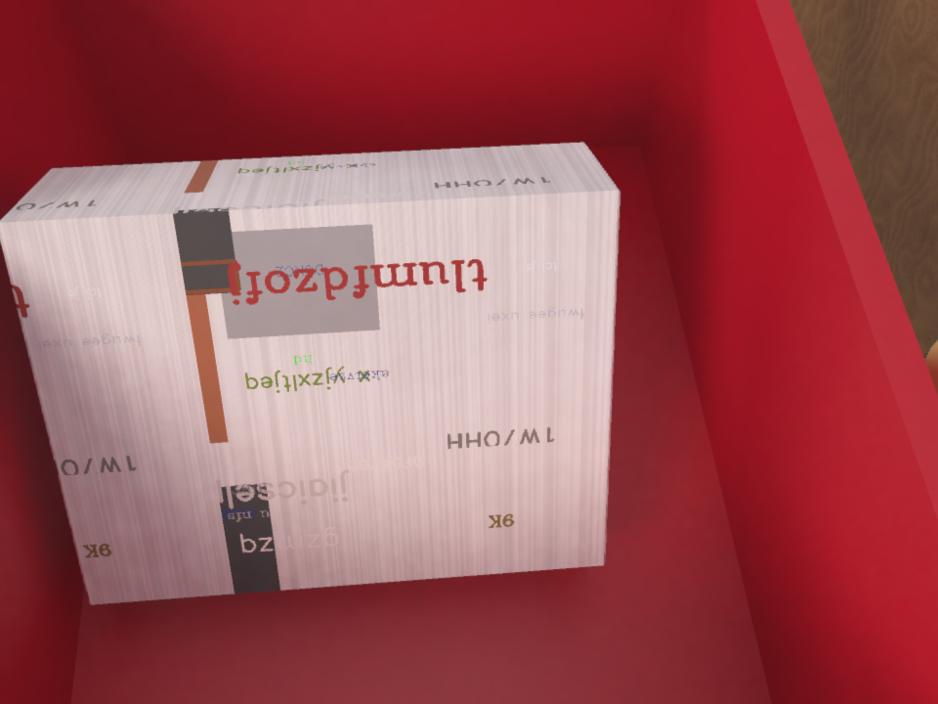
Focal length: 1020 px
**Need depth of the spot at pixel (390,431) from the camera. Answer in mm. Roughly is fine.**
366mm

**Need depth of the box @ (323,365) from the camera. Answer in mm. Roughly is fine.**
352mm

**Need depth of the spot at pixel (148,152) from the camera. Answer in mm. Roughly is fine.**
533mm

**Need depth of the spot at pixel (734,338) from the camera. Answer in mm. Roughly is fine.**
423mm

**Need depth of the spot at pixel (503,171) from the camera. Answer in mm. Roughly is fine.**
355mm

**Need depth of the spot at pixel (19,182) from the camera. Answer in mm. Roughly is fine.**
378mm

